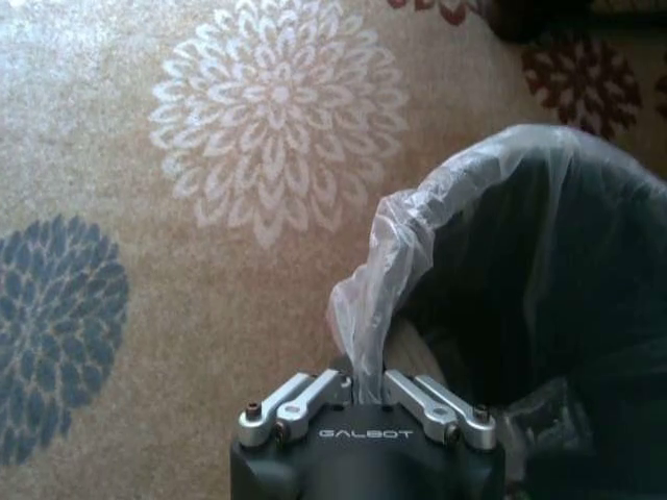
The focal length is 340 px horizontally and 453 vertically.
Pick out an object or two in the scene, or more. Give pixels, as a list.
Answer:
- flowered rug [208, 207]
- trash bin [563, 314]

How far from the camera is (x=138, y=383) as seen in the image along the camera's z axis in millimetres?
477
